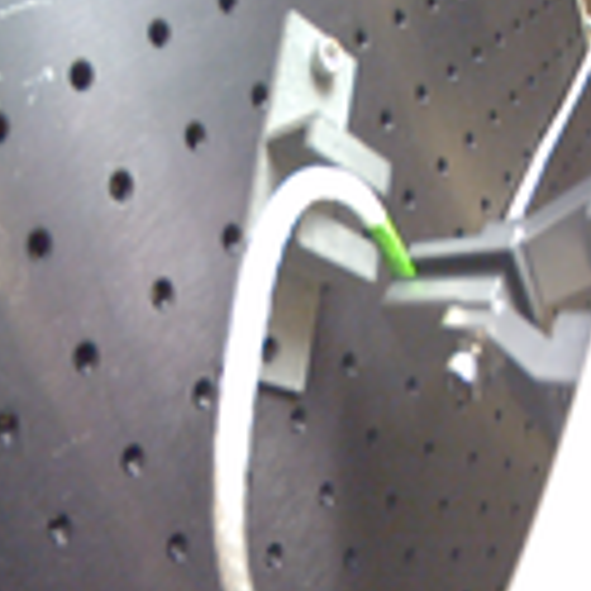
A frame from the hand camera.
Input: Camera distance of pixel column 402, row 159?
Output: Around 0.189 m
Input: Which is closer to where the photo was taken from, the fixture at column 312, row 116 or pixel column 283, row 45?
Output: The fixture at column 312, row 116
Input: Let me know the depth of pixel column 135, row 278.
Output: Around 0.129 m
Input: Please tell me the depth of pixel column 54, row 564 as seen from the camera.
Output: Around 0.115 m
